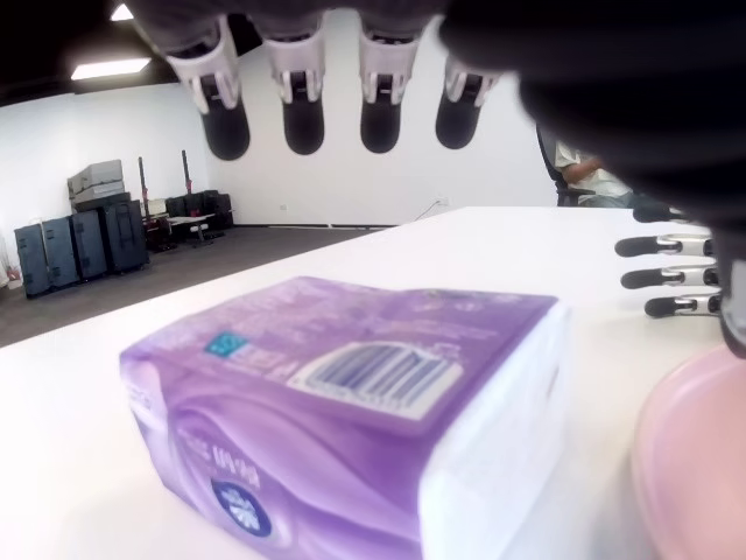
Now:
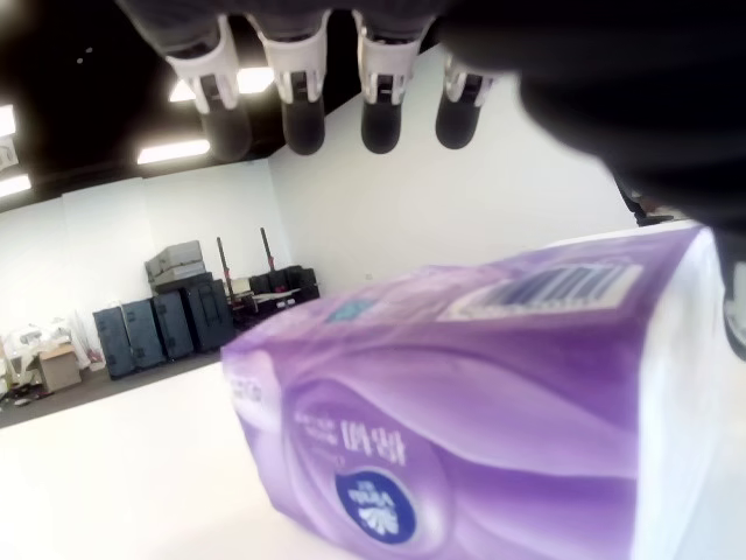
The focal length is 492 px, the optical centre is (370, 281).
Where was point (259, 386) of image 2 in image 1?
[149, 399]
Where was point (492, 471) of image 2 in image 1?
[319, 511]
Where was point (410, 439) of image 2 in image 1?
[263, 474]
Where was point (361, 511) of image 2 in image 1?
[232, 507]
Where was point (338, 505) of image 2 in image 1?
[214, 499]
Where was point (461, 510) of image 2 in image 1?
[300, 528]
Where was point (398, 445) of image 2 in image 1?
[254, 474]
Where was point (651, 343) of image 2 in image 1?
[436, 461]
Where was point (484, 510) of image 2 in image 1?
[316, 533]
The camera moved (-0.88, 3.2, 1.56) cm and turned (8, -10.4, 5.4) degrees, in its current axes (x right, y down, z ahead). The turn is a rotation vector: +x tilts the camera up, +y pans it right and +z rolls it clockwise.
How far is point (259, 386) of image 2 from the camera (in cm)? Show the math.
Same point in image 1: (149, 399)
Lens distortion: too large to triangulate
Depth: about 12.0 cm
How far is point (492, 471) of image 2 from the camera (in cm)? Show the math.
Same point in image 1: (319, 511)
Lens distortion: too large to triangulate
Depth: about 7.3 cm
